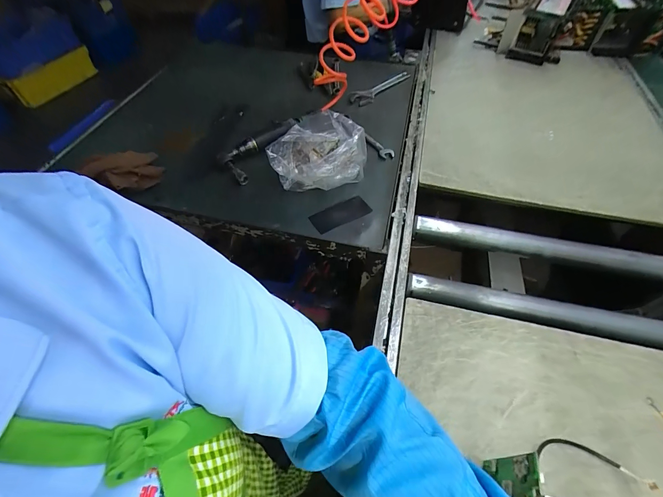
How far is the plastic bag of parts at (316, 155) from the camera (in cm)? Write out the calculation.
Edge pixels: (265, 150), (367, 150)
Real size across the view ≈ 21.5 cm
Size in pixels = 367 - 265 = 102 px
Focal length ≈ 320 px
Distance = focal length × real size / size in pixels = 320 × 21.5 / 102 = 67.5 cm
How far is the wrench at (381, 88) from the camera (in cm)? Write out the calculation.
Edge pixels: (349, 101), (410, 76)
Real size across the view ≈ 18.8 cm
Size in pixels = √((410 - 349)² + (101 - 76)²) = 66 px
Distance = focal length × real size / size in pixels = 320 × 18.8 / 66 = 91.2 cm
